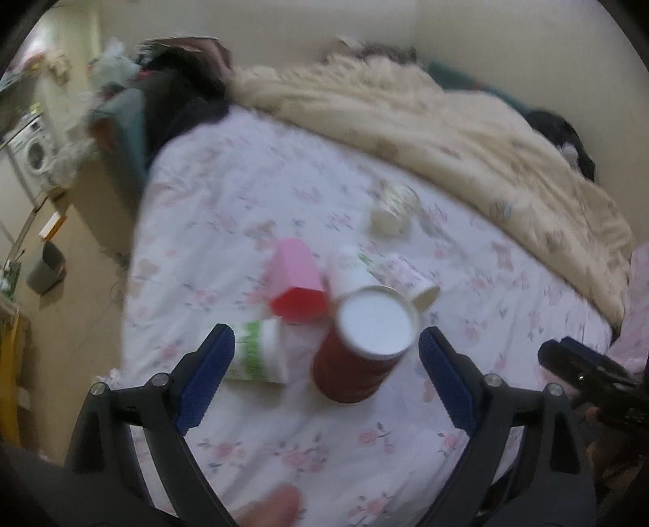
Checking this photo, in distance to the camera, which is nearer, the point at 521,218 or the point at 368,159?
the point at 521,218

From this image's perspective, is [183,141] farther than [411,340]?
Yes

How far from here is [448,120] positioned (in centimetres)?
67.2

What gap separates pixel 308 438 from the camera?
0.210 metres

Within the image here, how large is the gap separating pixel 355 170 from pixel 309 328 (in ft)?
1.222

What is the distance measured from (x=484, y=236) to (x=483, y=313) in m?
0.173

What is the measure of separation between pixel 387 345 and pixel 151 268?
1.077ft

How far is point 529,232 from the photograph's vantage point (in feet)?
1.275

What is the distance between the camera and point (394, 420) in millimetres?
228

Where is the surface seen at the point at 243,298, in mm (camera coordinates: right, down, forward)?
(-107, 49, 311)

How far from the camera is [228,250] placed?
13.93 inches

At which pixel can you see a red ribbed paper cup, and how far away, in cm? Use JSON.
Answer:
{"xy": [353, 357], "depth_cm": 16.7}

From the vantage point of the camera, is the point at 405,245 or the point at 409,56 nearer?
the point at 405,245

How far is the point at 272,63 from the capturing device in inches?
44.23

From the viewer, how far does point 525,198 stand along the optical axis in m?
0.421

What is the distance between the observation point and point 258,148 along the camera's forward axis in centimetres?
53.5

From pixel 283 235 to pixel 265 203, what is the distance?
0.085m

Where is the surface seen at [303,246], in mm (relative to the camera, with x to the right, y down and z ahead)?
(-29, -19, 324)
